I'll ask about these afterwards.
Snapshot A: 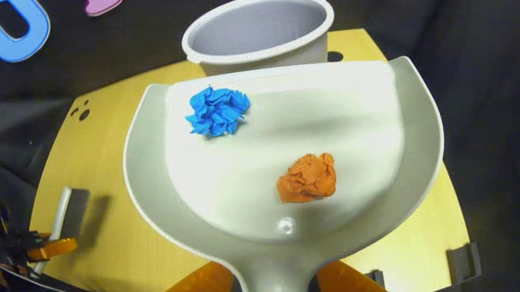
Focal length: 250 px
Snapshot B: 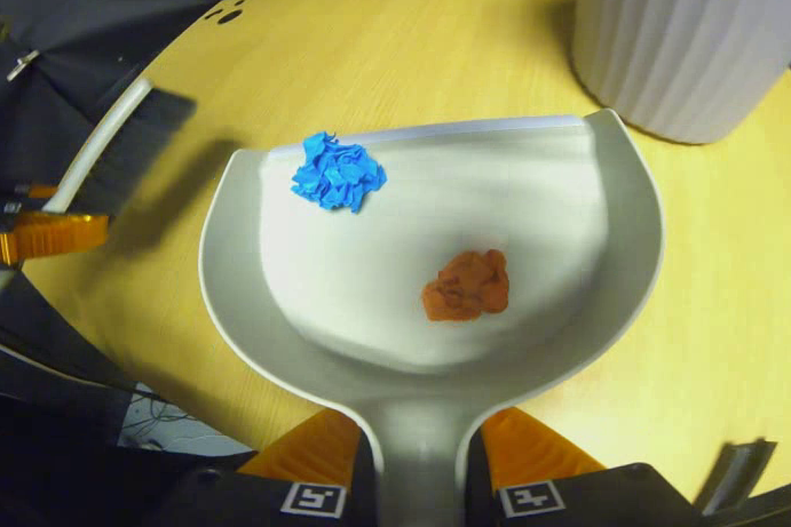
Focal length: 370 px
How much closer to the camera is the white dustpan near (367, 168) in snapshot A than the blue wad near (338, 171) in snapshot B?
2.4 cm
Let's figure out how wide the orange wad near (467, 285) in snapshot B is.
3.9 cm
